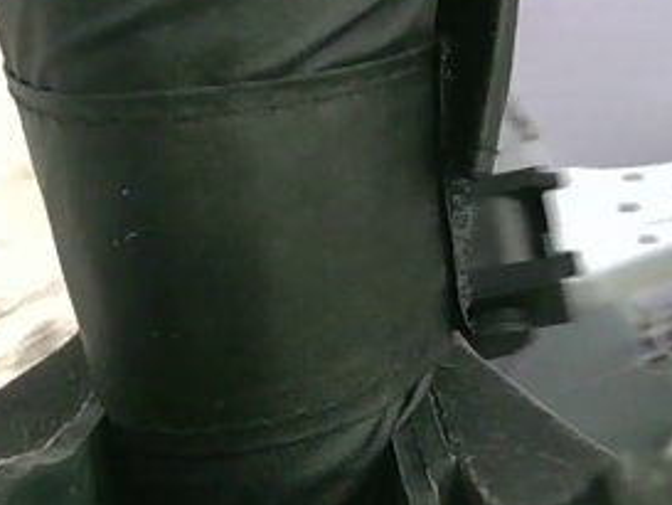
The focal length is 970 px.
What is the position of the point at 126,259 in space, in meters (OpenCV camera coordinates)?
(-0.018, 0.001, 0.084)

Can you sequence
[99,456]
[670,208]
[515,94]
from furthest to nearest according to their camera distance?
[515,94], [670,208], [99,456]

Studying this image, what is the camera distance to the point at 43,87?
84 mm

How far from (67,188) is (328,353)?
0.03 meters

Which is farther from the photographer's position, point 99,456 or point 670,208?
point 670,208

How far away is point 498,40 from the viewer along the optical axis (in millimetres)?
97

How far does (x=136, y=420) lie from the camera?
88 millimetres

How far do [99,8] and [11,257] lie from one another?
15.08 inches

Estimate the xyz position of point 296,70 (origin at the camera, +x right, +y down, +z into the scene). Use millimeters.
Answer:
(-3, -15, 80)

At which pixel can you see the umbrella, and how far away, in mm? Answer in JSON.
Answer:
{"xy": [227, 62], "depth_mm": 78}

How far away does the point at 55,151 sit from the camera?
3.36 inches

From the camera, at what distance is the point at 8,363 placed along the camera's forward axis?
1.383 ft

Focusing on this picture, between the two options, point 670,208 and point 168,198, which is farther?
point 670,208

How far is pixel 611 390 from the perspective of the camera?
785mm

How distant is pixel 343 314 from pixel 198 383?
0.01 m

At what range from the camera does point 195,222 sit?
8.2 cm

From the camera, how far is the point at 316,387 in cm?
8.4

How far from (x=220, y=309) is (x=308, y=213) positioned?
11mm
